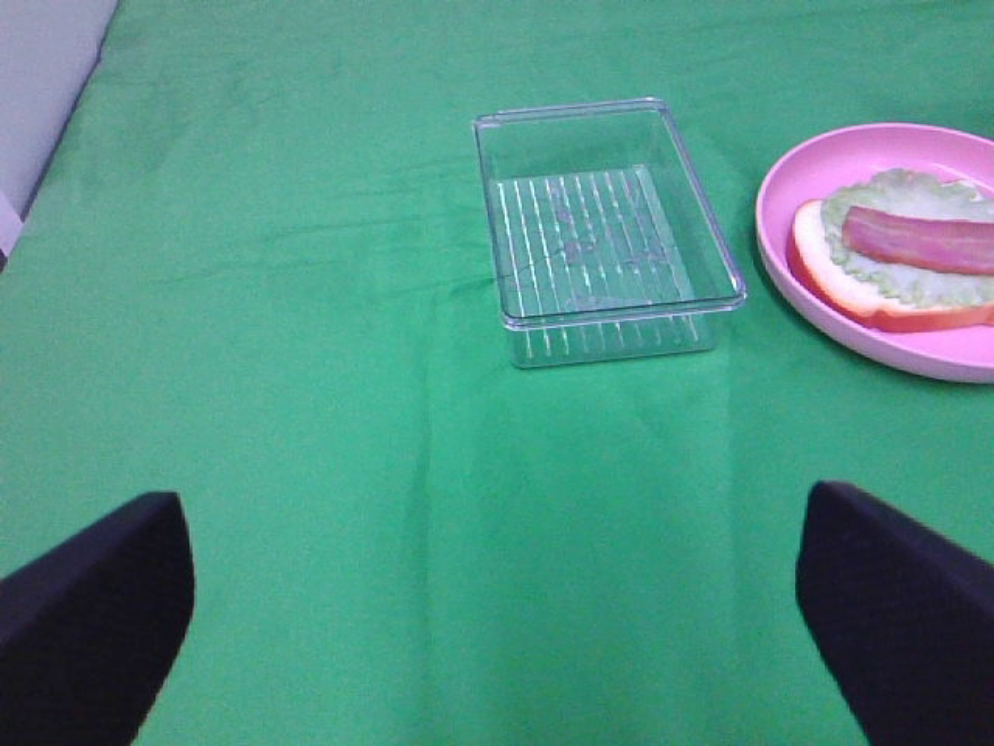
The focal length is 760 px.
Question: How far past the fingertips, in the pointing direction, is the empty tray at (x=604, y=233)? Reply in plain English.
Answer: 15.9 inches forward.

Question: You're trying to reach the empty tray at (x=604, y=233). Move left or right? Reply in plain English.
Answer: Right, judging by the image.

